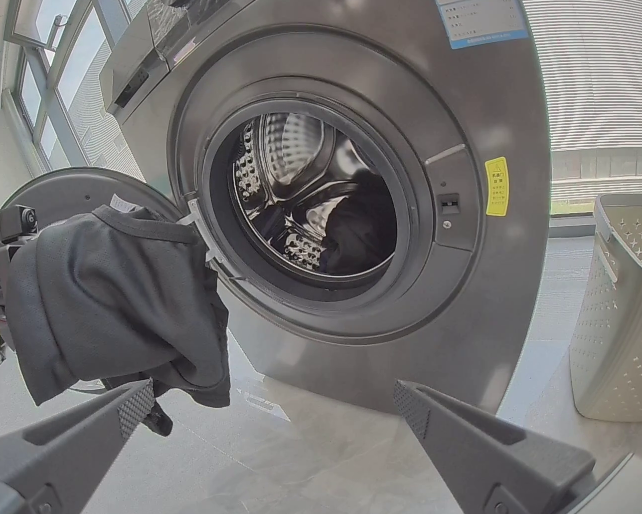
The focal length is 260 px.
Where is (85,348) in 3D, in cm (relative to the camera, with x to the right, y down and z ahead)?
(-14.9, 6.2, 11.9)

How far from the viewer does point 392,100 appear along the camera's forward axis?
0.213 metres

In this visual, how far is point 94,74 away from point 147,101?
71.56 inches

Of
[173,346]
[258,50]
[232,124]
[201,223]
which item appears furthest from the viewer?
[201,223]

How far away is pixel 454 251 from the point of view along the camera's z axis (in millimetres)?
271

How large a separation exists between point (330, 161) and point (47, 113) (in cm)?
282.8

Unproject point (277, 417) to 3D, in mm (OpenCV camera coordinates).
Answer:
(-93, 395, 568)

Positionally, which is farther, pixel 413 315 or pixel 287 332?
pixel 287 332

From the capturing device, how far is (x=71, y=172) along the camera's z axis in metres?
0.274

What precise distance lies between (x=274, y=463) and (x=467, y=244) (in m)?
0.557

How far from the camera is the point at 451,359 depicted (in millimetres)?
351

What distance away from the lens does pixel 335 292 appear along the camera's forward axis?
0.426 metres

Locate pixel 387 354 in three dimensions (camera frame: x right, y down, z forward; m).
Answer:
(0.109, 0.154, 0.404)

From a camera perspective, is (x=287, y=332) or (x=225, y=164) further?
(x=287, y=332)

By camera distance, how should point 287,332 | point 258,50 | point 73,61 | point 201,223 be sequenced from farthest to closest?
point 73,61 > point 287,332 > point 201,223 > point 258,50

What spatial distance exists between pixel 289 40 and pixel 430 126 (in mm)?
155

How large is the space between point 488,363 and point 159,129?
0.595 m

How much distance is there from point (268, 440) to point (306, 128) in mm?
706

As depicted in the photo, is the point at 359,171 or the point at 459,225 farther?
the point at 359,171

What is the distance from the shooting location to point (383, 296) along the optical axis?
0.347 metres

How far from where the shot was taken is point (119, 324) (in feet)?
0.434

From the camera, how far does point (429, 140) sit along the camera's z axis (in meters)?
0.222

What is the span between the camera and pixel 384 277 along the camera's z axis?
1.078 feet
